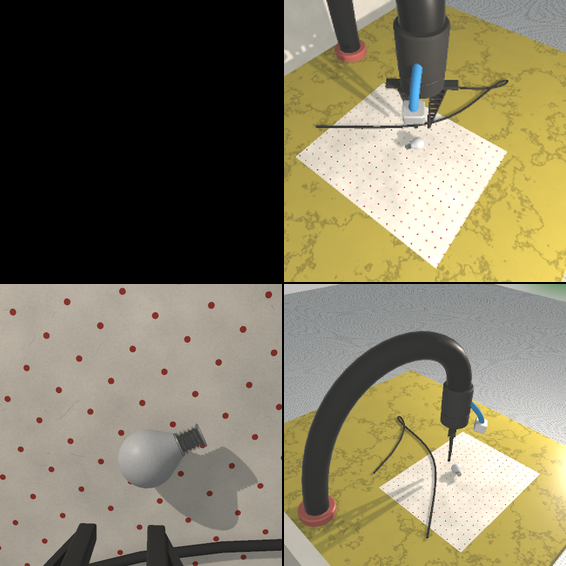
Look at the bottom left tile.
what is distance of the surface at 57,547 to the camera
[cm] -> Maybe 17.8cm.
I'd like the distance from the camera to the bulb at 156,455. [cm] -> It's 13.8cm away.
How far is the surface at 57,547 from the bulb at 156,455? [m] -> I'd say 0.085m.
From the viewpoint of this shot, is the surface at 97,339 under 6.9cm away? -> No
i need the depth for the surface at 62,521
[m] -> 0.175m, roughly.
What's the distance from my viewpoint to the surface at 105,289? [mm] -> Around 150mm.
